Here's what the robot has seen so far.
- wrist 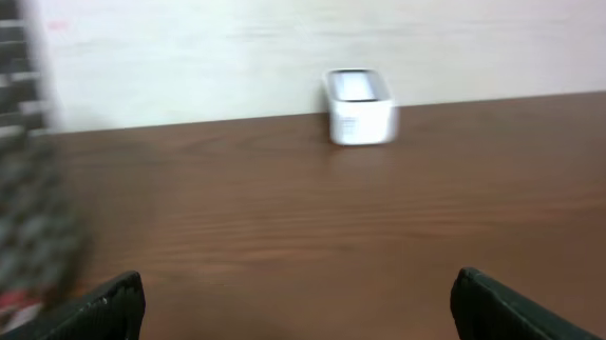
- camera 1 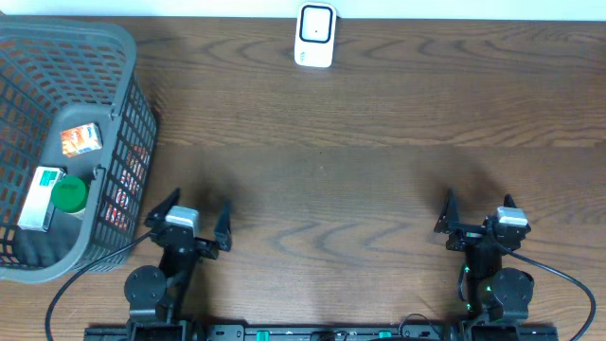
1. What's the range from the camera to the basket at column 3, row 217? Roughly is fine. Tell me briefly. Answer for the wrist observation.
Close to 20 centimetres.
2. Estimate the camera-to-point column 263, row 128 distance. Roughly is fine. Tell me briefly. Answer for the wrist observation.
That's 57 centimetres.
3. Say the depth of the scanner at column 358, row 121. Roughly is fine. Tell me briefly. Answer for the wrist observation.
Its depth is about 51 centimetres.
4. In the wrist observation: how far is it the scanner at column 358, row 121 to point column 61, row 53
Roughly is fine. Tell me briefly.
Around 45 centimetres, point to point.
